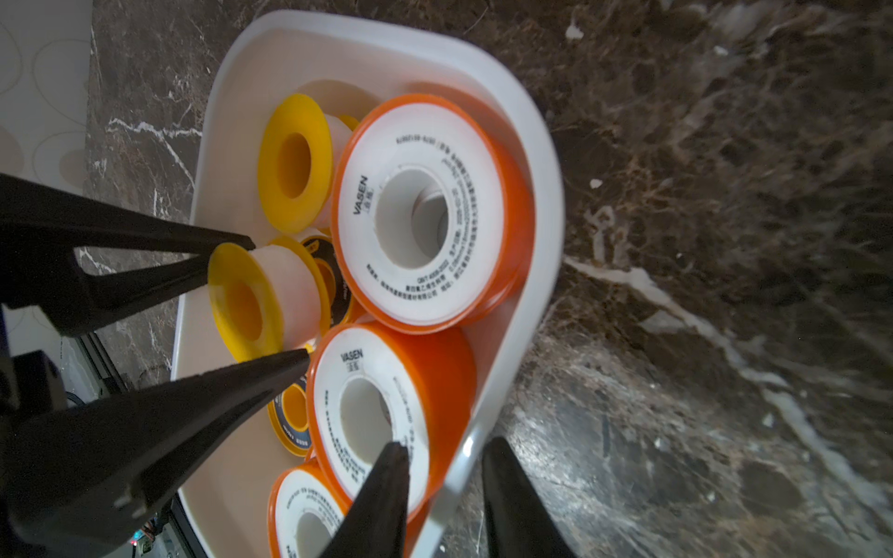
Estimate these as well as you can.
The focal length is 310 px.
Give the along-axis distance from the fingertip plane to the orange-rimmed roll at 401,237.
In the gripper's forward direction, the gap from the tips to the orange-rimmed roll at 401,237 measures 4.5 cm.
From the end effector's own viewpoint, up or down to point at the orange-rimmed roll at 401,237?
In the camera picture, the vertical way to aim at the orange-rimmed roll at 401,237 is up.
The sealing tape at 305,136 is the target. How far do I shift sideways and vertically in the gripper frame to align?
Aligning the claw with the sealing tape at 305,136 in gripper coordinates takes 6.2 cm left and 7.8 cm up.
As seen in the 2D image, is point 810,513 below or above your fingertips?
In the 2D image, point 810,513 is below the fingertips.
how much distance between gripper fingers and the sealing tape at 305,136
The distance separating the sealing tape at 305,136 from the fingertips is 13.0 cm.
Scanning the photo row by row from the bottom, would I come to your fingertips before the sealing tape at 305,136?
Yes.
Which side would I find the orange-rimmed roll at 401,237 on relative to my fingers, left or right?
For alignment with the orange-rimmed roll at 401,237, the direction of travel is left.
